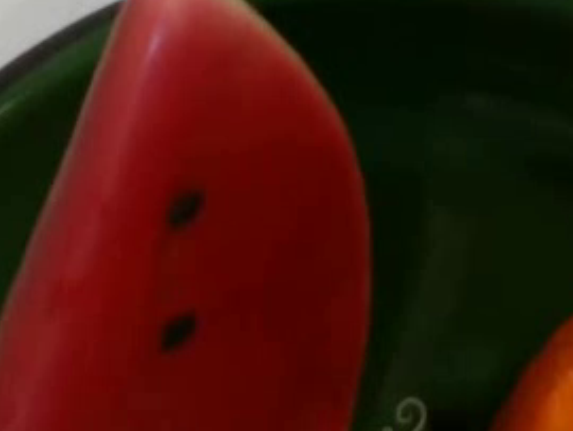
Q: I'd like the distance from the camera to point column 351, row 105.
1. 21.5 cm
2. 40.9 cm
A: 1. 21.5 cm
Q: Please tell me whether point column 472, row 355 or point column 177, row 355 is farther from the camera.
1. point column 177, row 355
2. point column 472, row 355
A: 2. point column 472, row 355
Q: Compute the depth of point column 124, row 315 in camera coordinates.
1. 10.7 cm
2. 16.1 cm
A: 2. 16.1 cm
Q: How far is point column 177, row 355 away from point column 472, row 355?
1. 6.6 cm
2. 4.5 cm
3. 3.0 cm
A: 1. 6.6 cm
